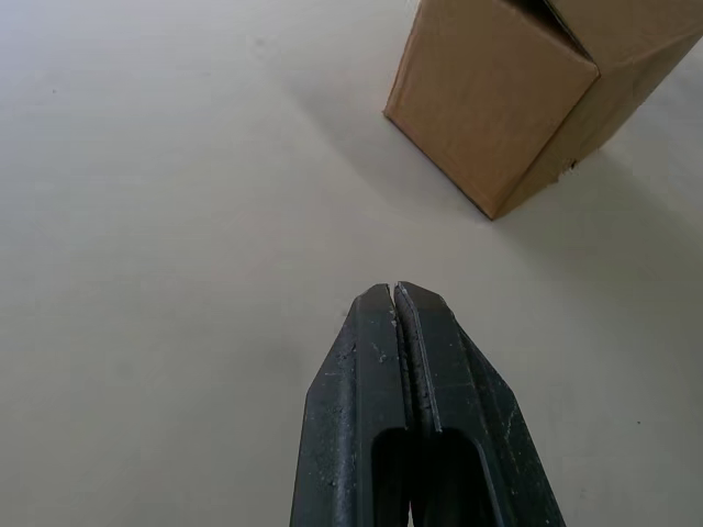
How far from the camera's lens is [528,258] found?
16.4cm

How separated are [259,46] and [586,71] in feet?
0.448

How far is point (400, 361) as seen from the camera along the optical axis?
0.068 m

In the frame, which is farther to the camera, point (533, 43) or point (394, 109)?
point (394, 109)

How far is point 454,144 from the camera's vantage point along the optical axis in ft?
0.543

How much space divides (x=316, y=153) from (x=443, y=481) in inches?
5.22

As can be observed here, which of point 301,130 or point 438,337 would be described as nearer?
point 438,337

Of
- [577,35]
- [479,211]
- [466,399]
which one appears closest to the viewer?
[466,399]

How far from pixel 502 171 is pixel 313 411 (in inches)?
4.76

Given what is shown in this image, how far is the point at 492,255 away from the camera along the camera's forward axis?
16.0 centimetres

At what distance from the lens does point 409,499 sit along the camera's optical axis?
0.211ft

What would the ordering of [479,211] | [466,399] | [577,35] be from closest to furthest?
1. [466,399]
2. [577,35]
3. [479,211]

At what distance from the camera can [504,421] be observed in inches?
2.40

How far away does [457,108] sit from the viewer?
0.158 metres

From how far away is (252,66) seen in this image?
0.187 m

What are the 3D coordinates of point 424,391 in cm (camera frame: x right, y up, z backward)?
(1.0, -1.9, -6.3)

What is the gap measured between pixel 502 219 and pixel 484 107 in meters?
0.045

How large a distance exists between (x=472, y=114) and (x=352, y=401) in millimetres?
125

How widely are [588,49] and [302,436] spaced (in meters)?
0.129

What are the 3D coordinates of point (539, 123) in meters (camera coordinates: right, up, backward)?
(0.060, 0.044, -0.140)

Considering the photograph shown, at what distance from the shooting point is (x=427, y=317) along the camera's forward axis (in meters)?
0.075

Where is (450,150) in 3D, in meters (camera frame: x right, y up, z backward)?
(0.038, 0.042, -0.168)

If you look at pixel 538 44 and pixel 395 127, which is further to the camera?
pixel 395 127
